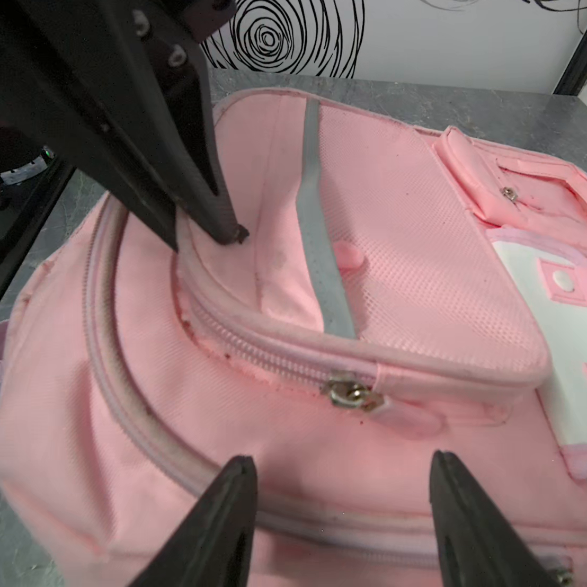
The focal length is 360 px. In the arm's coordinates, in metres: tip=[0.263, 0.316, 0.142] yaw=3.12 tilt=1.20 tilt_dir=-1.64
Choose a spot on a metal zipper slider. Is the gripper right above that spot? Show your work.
Metal zipper slider: at (348, 394)
Where the gripper would land: (331, 481)
Error right in the image ~ 0.003 m
Error up in the image ~ 0.017 m
Image right, in the arm's axes = (cos(yaw), sin(yaw)) = (cos(3.12), sin(3.12)) = (-1.000, 0.022)
Image up, in the arm's axes = (-sin(yaw), cos(yaw)) = (-0.022, -1.000)
Move = error right * image right + error up * image up = 0.003 * (-1.000, 0.022) + 0.017 * (-0.022, -1.000) = (-0.003, -0.017) m
Goal = tip + move = (0.263, 0.316) + (-0.003, -0.017) = (0.260, 0.299) m
Length of the move = sqrt((-0.003)**2 + (-0.017)**2) = 0.017 m
Lined up (within 0.02 m)? 0.017 < 0.02, so yes
